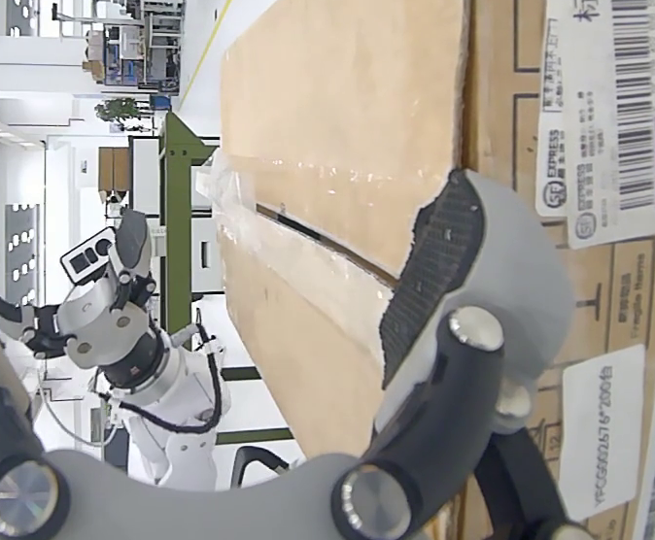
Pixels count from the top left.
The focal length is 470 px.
Tell me the distance from the viewpoint to the spot at (531, 450).
=> Approximately 9.2 centimetres
Which is nearest the camera out of the spot at (396, 339) and the spot at (0, 20)?
=> The spot at (396, 339)
Give the depth of the spot at (299, 286) relative to the camera.
=> Approximately 21.4 centimetres
Tell which is farther away: the spot at (295, 79) or the spot at (155, 23).
=> The spot at (155, 23)
how far away is the spot at (120, 66) from the camera in this shot
=> Approximately 473.2 centimetres
Measure the straight-line distance from the spot at (531, 450) to the spot at (396, 339).
=> Approximately 2.8 centimetres
